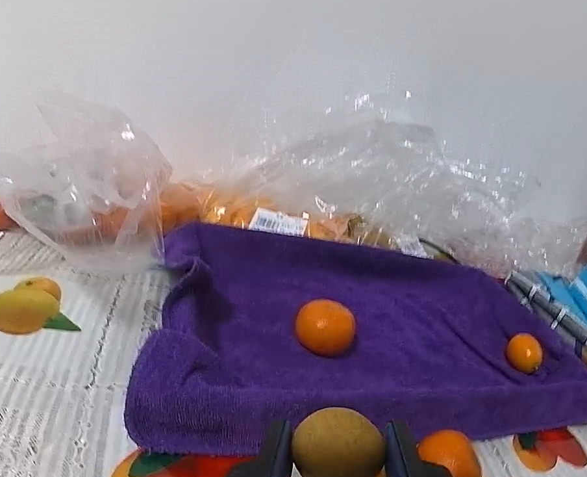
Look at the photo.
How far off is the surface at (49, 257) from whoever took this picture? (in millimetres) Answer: 302
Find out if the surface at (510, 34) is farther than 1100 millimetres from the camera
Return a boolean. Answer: false
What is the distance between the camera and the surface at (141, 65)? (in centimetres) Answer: 42.7
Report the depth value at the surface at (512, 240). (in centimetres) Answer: 52.9
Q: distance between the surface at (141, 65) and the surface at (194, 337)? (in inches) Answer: 14.9
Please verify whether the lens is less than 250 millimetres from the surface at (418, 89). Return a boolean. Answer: false
